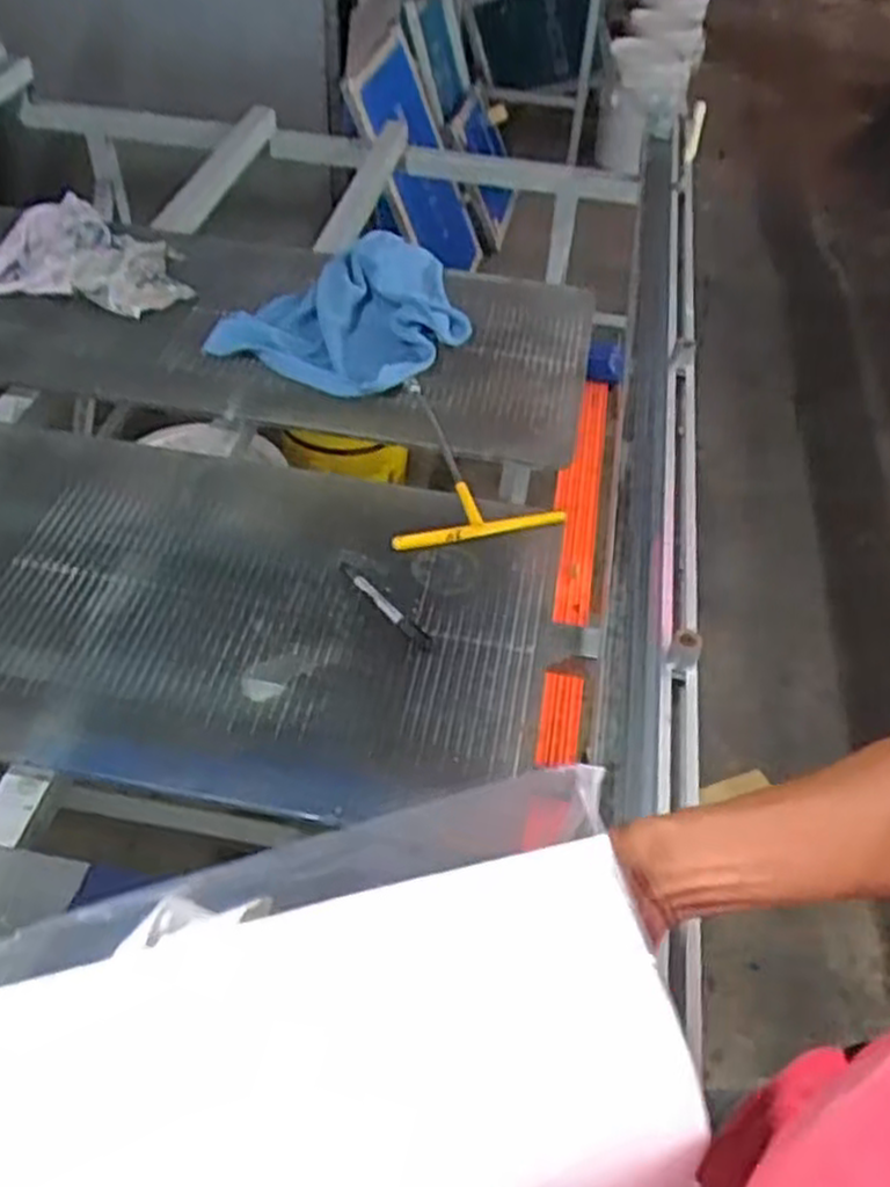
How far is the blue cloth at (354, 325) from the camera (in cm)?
124.0
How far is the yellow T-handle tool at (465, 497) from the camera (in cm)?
102.1
